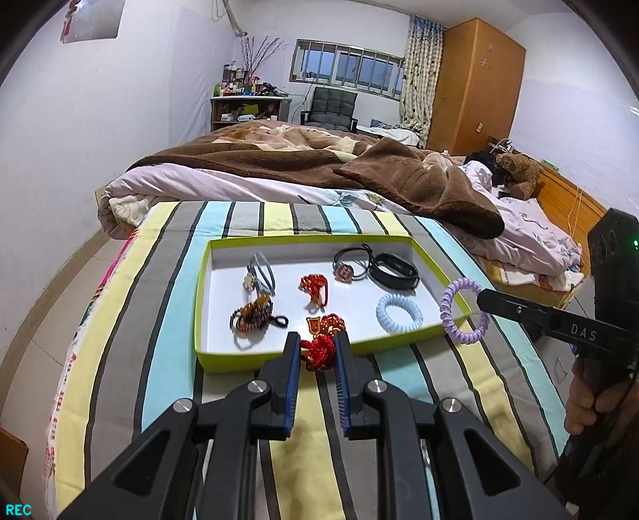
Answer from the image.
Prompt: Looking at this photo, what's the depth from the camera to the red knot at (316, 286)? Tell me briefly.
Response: Its depth is about 0.252 metres.

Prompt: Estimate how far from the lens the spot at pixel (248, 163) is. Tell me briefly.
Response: 0.655 metres, roughly.

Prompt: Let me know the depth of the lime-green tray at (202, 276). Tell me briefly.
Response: About 0.225 metres.

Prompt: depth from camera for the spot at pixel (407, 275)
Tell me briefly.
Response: Approximately 0.312 metres.

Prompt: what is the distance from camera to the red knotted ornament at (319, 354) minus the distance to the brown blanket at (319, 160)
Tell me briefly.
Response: Depth difference is -0.621 metres.

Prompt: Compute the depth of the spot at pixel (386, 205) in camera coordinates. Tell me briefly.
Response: 0.595 metres or so.

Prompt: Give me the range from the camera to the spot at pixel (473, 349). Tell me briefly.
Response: Approximately 0.236 metres.

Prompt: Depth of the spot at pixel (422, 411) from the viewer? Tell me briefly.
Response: The depth is 0.069 metres.

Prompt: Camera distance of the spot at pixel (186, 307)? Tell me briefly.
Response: It's 0.225 metres away.

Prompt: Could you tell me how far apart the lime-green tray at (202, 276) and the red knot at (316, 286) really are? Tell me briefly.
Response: ~0.116 metres

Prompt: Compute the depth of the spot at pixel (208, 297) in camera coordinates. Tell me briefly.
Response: I'd estimate 0.237 metres.

